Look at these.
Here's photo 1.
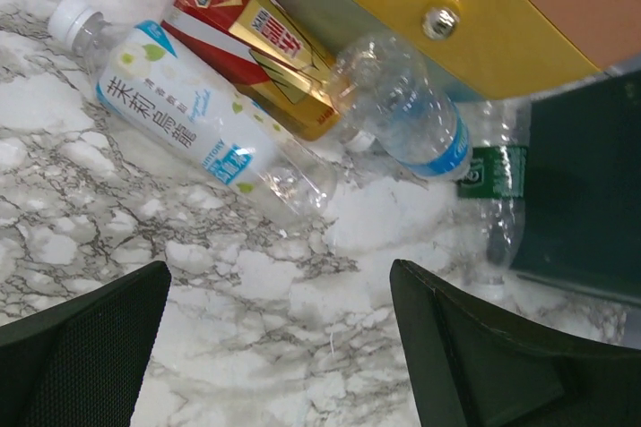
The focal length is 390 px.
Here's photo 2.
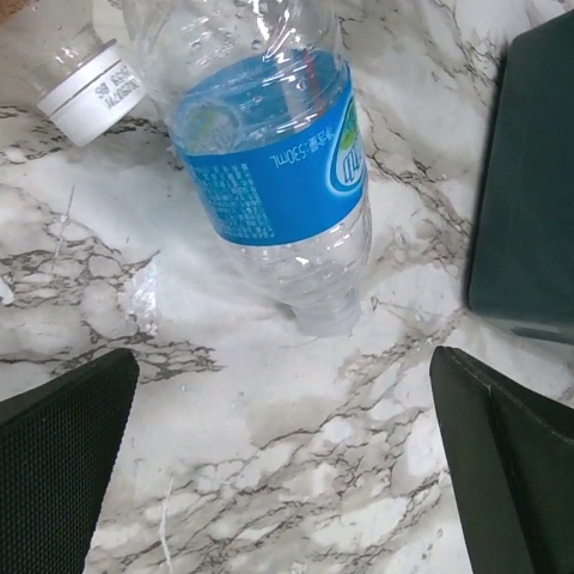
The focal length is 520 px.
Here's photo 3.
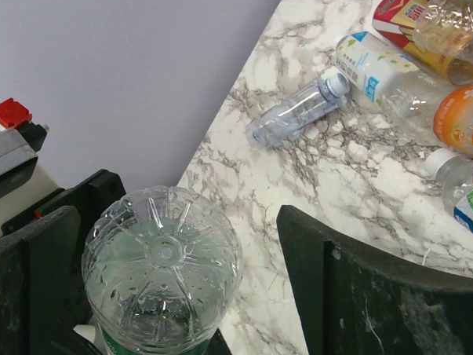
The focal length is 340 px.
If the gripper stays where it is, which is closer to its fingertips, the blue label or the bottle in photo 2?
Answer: blue label
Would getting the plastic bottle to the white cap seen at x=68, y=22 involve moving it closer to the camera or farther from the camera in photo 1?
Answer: closer
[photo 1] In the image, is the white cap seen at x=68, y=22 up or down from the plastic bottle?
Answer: up
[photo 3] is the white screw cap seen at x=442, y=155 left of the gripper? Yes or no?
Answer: no
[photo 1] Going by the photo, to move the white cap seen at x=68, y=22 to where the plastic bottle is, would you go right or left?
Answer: right
